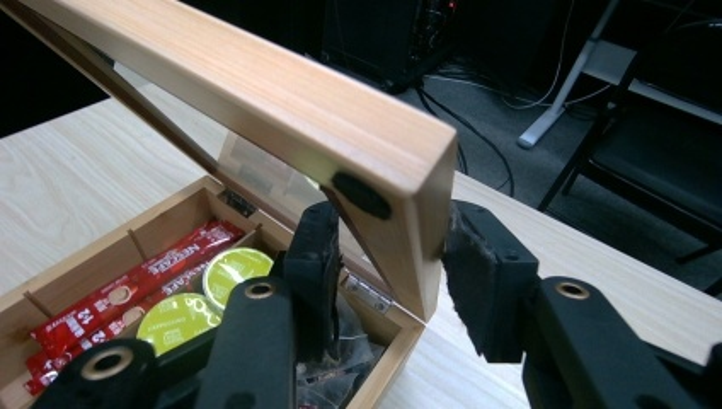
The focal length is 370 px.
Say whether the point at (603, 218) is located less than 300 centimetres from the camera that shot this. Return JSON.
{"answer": true}
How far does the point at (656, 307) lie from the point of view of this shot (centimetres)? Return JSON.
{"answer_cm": 37.5}
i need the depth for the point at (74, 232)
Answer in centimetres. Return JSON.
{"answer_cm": 36.3}
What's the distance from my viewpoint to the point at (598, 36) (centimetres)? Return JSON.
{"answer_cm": 154.2}
